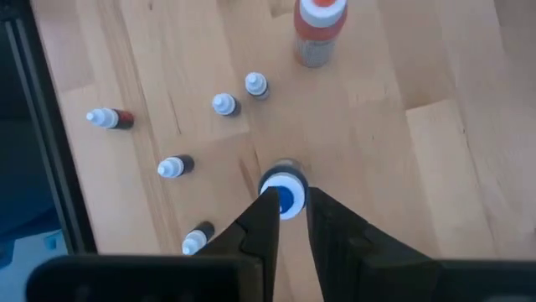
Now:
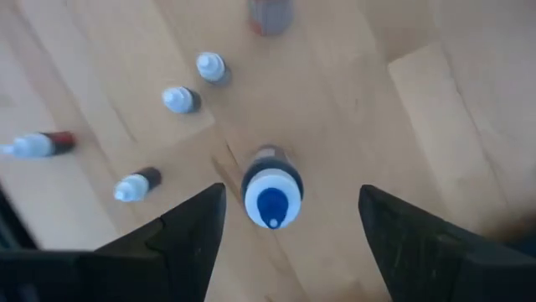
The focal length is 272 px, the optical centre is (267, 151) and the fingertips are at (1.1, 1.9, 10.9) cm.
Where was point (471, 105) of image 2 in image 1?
[479, 161]
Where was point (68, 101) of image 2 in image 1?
[137, 88]
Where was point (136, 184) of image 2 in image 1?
[175, 165]
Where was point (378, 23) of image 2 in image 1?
[404, 74]
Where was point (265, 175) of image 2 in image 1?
[280, 174]
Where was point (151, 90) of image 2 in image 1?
[203, 92]
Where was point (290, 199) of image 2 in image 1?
[295, 198]
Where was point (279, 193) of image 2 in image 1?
[288, 191]
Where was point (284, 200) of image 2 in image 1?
[291, 197]
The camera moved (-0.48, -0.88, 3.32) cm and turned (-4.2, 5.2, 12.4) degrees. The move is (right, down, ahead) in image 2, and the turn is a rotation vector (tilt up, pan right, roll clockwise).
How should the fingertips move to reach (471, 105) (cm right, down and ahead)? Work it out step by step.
Match in image 1: (479, 161)
Lens distortion: small
Without the rotation = (479, 161) rotated by (4.2, -5.2, -12.4) degrees = (438, 101)
Parallax in x = 438 − 471 = -33 px
Pixels from centre = 438 − 267 = 171 px
Depth = (focal length × move right − pixels from centre × move ahead) ÷ parallax = (272 × (-0.48) − 171 × 3.32) ÷ (-33) = (-130.56 − 567.72) ÷ (-33) = -698.28 ÷ (-33) = 21.2 cm
Right of the camera ≈ 16.1 cm
Down from the camera ≈ -3.7 cm
From the fingertips = (right, down, depth) − fingertips = (16.1, -3.7, 21.2) − (1.1, 1.9, 10.9) = (15.0, -5.6, 10.3) cm
Is that point where the fingertips would close? no
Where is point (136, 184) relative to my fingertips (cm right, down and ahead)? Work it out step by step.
Match in image 1: (175, 165)
Lens distortion: small
Without the rotation = (175, 165) rotated by (4.2, -5.2, -12.4) degrees = (150, 168)
Parallax in y = 168 − 184 = -16 px
Pixels from centre = 168 − 151 = 17 px
Depth = (focal length × move down − pixels from centre × move ahead) ÷ parallax = (272 × (-0.88) − 17 × 3.32) ÷ (-16) = (-239.36 − 56.44) ÷ (-16) = -295.8 ÷ (-16) = 18.5 cm
Right of the camera = (x − centre x) × depth ÷ focal length = (136 − 267) × 18.5 ÷ 272 = -8.9 cm
Down from the camera = (y − centre y) × depth ÷ focal length = (184 − 151) × 18.5 ÷ 272 = 2.2 cm
From the fingertips = (right, down, depth) − fingertips = (-8.9, 2.2, 18.5) − (1.1, 1.9, 10.9) = (-10.0, 0.3, 7.6) cm
Is that point where the fingertips would close? no
